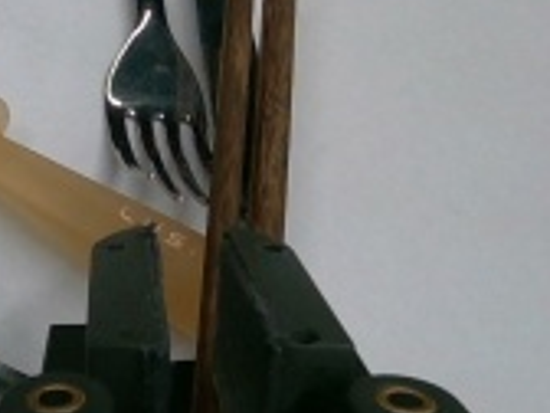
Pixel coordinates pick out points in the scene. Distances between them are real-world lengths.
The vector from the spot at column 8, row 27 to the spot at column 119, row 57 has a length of 3 cm.
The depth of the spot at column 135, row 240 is 10 cm.
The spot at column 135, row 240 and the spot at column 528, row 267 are 11 cm apart.
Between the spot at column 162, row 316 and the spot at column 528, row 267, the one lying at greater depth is the spot at column 528, row 267.
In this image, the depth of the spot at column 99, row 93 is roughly 17 cm.
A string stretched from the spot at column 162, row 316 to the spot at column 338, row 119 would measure 12 cm.
